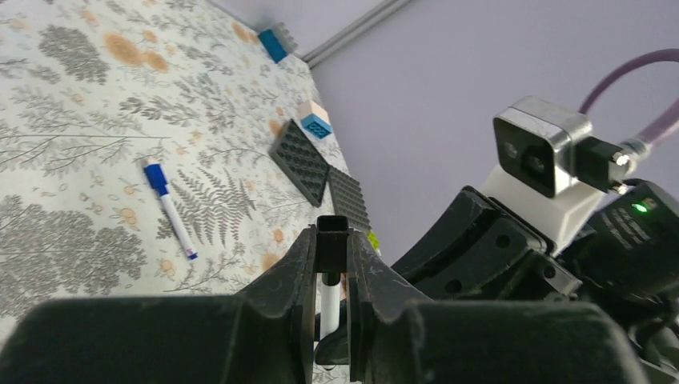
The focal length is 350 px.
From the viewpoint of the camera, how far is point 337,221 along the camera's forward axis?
14.2 centimetres

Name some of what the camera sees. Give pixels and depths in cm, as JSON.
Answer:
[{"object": "black pen cap", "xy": [331, 232], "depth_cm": 13.5}, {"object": "blue cap", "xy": [157, 177], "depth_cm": 34.3}]

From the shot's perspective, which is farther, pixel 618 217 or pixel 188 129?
pixel 188 129

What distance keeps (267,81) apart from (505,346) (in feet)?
2.229

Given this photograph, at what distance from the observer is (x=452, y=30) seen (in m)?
0.758

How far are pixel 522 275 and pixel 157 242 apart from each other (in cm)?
30.8

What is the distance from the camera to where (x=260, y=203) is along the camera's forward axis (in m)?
0.484

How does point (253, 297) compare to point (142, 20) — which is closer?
point (253, 297)

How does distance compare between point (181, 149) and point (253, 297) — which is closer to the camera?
point (253, 297)

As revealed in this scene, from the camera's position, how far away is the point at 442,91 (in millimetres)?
769

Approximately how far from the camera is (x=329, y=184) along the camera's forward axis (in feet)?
2.269

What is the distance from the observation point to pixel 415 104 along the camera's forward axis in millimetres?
795

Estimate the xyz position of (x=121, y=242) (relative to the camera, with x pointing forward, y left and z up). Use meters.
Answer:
(0.297, 0.192, -0.041)

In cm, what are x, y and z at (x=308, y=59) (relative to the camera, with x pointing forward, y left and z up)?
(89.1, 8.4, 35.3)

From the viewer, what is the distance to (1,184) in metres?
0.243

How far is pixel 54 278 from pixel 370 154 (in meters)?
0.677

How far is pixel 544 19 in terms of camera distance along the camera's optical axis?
68.2 centimetres

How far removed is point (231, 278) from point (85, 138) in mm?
197
